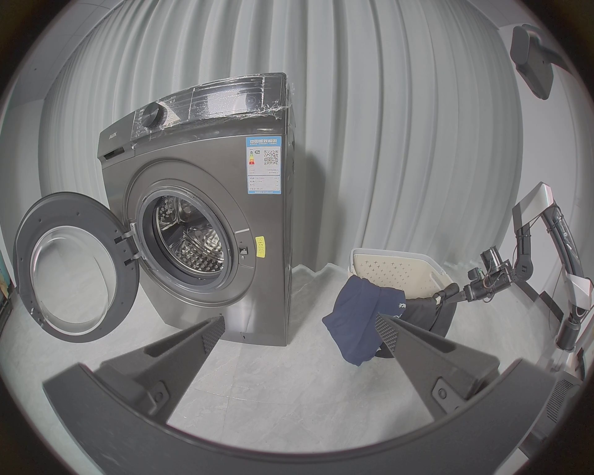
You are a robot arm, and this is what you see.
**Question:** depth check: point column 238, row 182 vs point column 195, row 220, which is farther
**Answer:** Point column 195, row 220.

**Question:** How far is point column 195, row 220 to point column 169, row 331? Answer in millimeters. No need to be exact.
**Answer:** Around 548 millimetres.

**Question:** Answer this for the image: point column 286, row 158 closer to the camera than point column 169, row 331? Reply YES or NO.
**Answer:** YES.

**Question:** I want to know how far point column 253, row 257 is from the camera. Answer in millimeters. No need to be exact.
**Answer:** Around 378 millimetres.

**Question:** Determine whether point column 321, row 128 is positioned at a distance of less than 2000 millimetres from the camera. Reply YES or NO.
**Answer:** YES.

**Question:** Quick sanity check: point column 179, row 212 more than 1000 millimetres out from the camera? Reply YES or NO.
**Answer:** NO.

